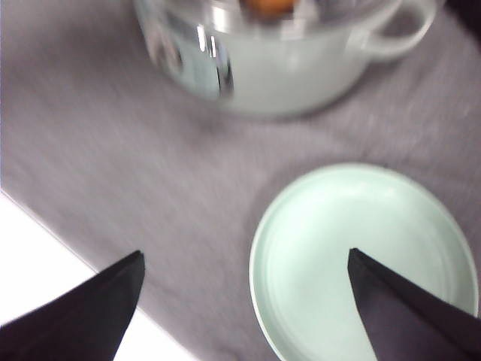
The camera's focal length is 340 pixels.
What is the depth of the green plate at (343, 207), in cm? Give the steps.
Physical size ≈ 20.1 cm
Opposite edges: (254, 307), (452, 216)
Size in pixels = √((452 - 254)² + (307 - 216)²) = 218 px
Distance = focal length × physical size / size in pixels = 340 × 20.1 / 218 = 31.3 cm
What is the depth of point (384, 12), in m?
0.266
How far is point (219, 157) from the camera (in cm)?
36.1
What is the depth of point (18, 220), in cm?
34.3
